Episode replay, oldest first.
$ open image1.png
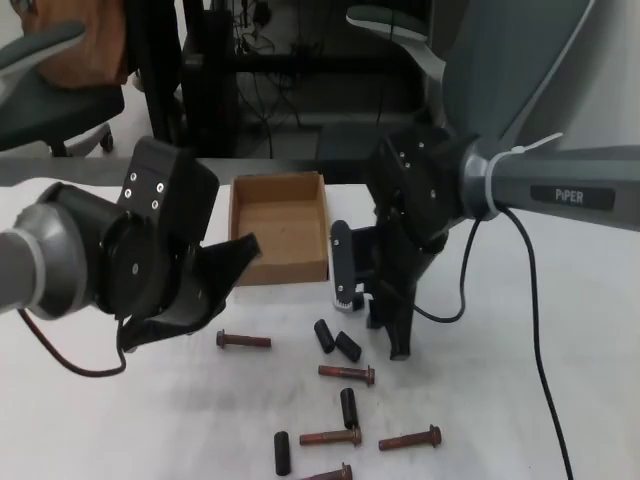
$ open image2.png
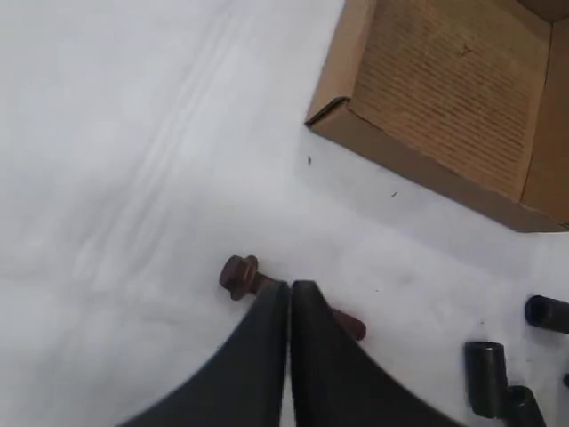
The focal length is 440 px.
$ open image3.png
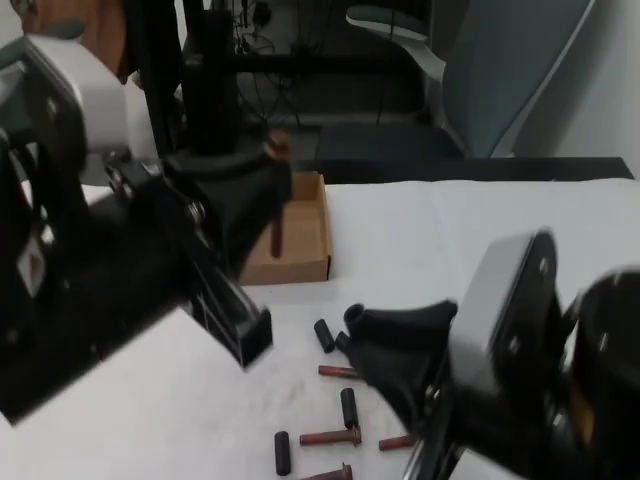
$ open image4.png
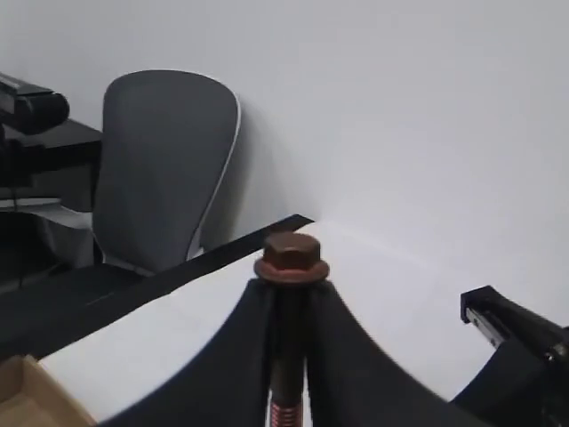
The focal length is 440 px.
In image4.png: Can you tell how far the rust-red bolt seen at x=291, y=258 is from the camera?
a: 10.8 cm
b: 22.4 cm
a
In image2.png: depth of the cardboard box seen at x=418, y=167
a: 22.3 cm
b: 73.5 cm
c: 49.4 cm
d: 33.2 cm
a
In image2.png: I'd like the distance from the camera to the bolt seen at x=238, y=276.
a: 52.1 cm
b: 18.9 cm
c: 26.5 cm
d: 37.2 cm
b
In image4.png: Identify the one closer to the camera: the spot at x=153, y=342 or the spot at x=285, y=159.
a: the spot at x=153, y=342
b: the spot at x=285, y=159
a
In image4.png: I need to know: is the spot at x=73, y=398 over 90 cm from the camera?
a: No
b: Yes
a
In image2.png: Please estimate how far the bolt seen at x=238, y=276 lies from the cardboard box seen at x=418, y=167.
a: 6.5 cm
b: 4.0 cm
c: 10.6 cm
c
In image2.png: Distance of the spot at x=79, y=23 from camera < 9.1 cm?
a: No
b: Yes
a
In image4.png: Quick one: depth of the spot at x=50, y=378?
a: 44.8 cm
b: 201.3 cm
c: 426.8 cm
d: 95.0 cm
a
